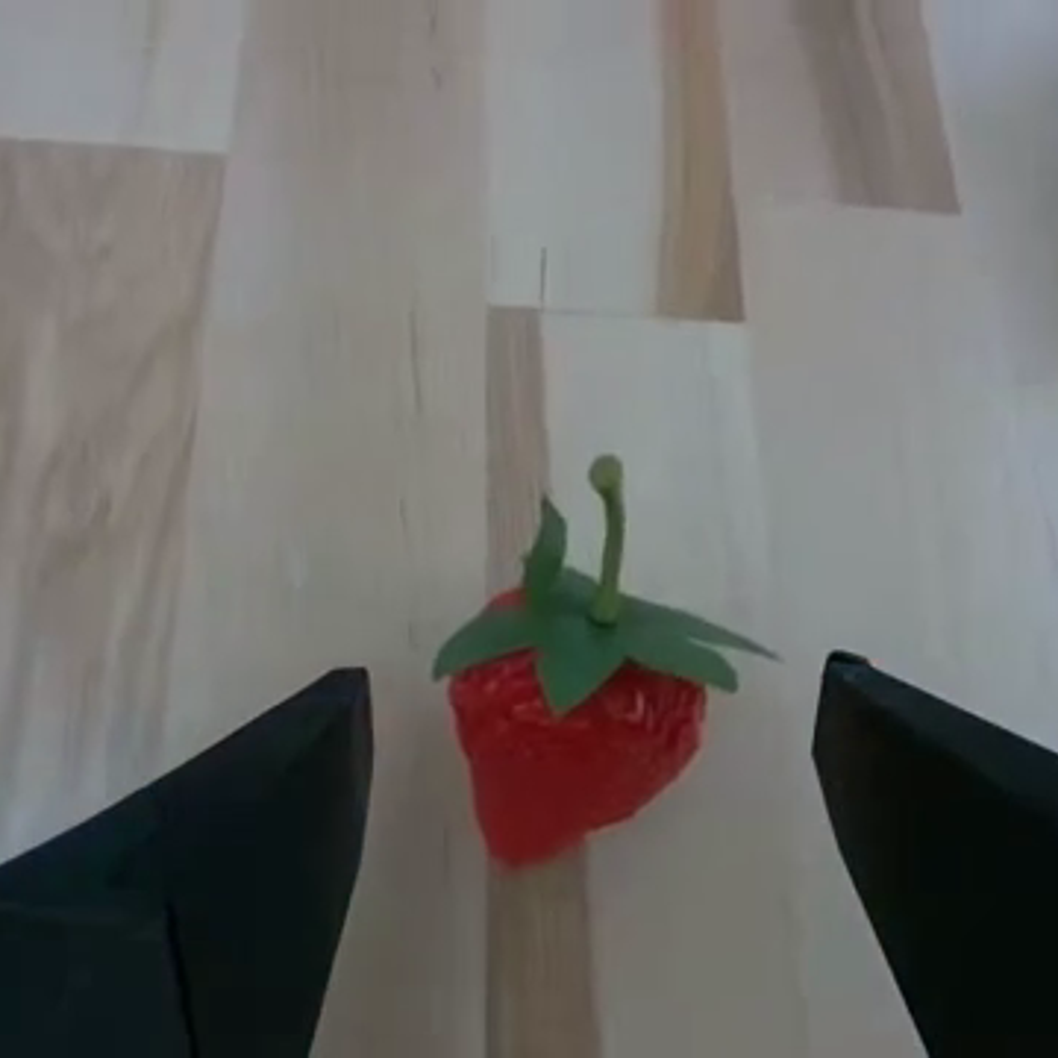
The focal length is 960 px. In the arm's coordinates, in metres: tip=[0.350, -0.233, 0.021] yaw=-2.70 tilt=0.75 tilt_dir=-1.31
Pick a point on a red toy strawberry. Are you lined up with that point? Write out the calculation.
Red toy strawberry: pixel (562, 733)
Where the gripper would land if lowered vertically: (587, 706)
Gap right in the picture ≈ -0.004 m
Gap up in the picture ≈ -0.003 m
Picture right, in the arm's axes = (cos(yaw), sin(yaw)) = (cos(-2.70), sin(-2.70)) = (-0.904, -0.427)
Picture up, in the arm's axes = (-sin(yaw), cos(yaw)) = (0.427, -0.904)
Move = gap right × picture right + gap up × picture up = -0.004 × (-0.904, -0.427) + (-0.003) × (0.427, -0.904) = (0.002, 0.004) m
Target = tip + move = (0.350, -0.233) + (0.002, 0.004) = (0.352, -0.229) m
Distance to move = √(0.002² + 0.004²) = 0.004 m
Lined up (within 0.02 m)? 0.004 < 0.02, so yes
